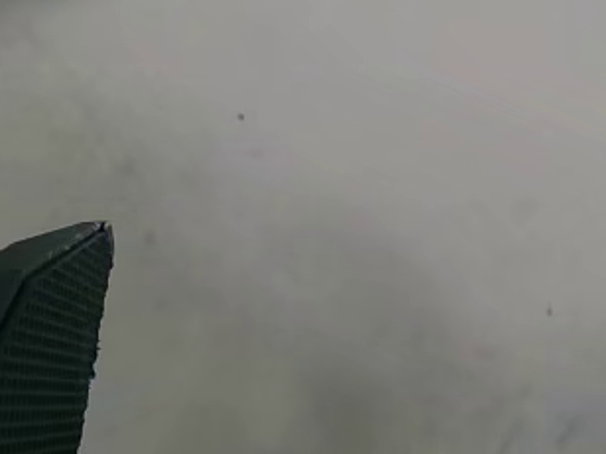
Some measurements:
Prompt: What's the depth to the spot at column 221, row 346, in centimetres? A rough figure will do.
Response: 16

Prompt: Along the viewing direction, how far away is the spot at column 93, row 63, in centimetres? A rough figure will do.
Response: 22

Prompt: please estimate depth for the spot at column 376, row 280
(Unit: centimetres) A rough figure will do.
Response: 18

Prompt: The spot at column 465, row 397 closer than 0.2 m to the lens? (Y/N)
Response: Y.

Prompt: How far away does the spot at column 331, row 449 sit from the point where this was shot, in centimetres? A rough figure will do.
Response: 15

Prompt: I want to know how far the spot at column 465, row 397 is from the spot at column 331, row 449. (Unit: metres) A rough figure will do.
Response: 0.03

